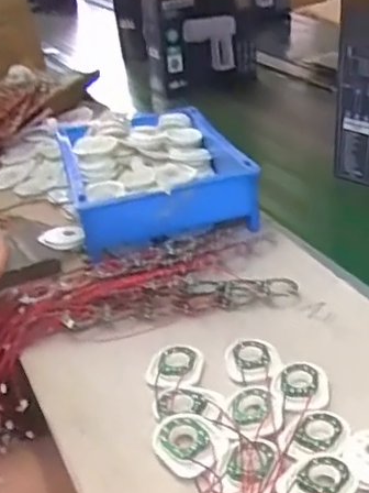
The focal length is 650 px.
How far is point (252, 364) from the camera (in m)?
0.591
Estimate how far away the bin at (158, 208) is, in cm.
88.0
